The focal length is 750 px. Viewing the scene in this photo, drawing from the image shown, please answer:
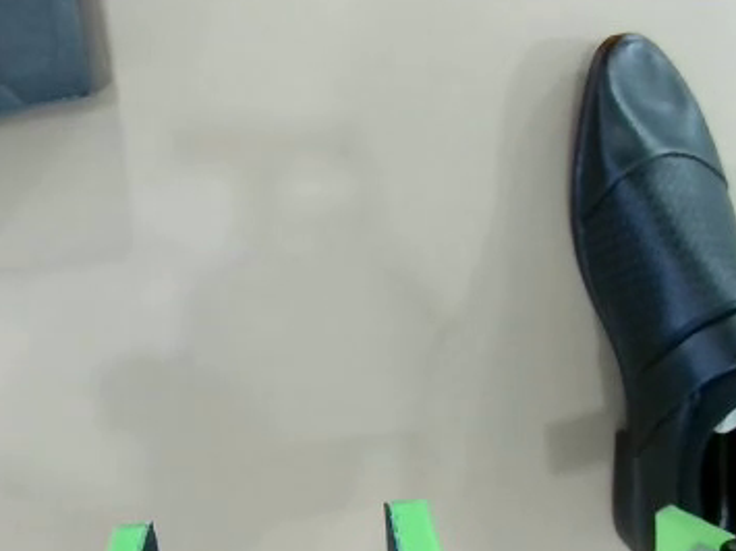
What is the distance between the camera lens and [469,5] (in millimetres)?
350

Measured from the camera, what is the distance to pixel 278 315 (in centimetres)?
34.3

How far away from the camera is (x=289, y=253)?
34.2cm

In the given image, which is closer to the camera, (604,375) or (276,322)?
(276,322)

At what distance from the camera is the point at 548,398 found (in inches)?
14.65

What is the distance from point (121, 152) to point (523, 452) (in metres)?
0.244

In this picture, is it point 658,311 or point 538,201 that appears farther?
point 538,201

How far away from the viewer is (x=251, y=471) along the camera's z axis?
346 mm

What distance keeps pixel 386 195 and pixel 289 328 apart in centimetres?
7.6

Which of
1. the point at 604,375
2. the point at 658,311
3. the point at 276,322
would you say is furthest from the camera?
the point at 604,375

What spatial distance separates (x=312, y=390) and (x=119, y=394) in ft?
0.297

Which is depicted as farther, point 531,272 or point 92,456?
point 531,272

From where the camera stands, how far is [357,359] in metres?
0.352

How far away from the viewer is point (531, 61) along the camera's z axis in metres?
0.358

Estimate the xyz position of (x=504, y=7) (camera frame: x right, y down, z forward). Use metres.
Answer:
(0.070, -0.132, 0.354)

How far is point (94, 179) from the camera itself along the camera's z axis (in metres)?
0.323

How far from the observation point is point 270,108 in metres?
0.336

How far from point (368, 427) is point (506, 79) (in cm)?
18.1

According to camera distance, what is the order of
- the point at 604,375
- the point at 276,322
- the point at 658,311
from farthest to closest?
the point at 604,375
the point at 276,322
the point at 658,311

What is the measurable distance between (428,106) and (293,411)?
0.514 ft

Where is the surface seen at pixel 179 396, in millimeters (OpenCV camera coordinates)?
(-87, 56, 337)

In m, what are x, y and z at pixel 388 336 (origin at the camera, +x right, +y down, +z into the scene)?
(0.010, 0.029, 0.354)
